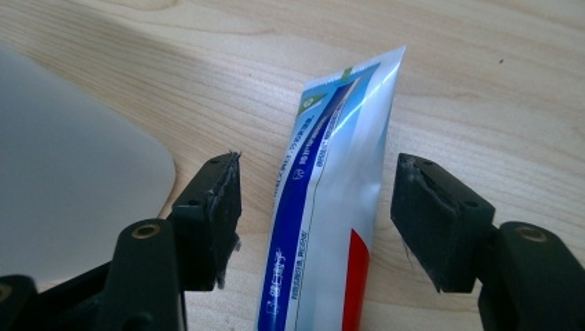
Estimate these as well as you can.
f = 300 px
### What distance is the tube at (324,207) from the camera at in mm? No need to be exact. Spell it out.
one hundred thirteen millimetres

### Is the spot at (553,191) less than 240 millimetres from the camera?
yes

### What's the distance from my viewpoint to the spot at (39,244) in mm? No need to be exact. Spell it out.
ninety-two millimetres

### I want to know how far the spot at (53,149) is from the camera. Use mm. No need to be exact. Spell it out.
eighty millimetres

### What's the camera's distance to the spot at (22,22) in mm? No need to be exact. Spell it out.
one hundred eighty-nine millimetres

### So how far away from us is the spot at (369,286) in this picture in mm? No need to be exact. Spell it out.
one hundred thirty-seven millimetres

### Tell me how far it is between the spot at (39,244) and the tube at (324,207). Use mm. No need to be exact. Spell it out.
ninety-three millimetres

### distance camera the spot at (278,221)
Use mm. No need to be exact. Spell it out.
one hundred eleven millimetres

